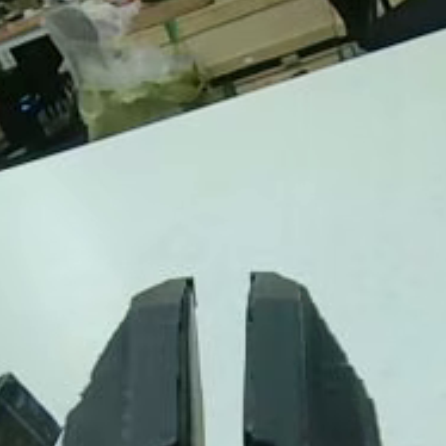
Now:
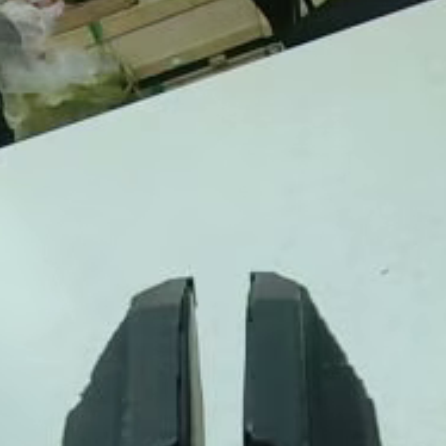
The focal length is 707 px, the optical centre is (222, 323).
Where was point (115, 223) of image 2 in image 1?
[191, 218]
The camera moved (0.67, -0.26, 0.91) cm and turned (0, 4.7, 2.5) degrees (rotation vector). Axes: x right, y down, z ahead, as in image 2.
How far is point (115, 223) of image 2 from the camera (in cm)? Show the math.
In image 1: (191, 218)
Lens distortion: small
Without the rotation = (191, 218) rotated by (0, -4.7, -2.5) degrees = (128, 220)
Shift in x = 128 - 115 = 13 px
Pixels from centre = 128 - 222 = -94 px
Depth = (focal length · move right - pixels from centre · move ahead) / shift = (707 · 0.67 - (-94) · 0.91) / 13 = (473.69 - (-85.54)) / 13 = 559.23 / 13 = 43.0 cm
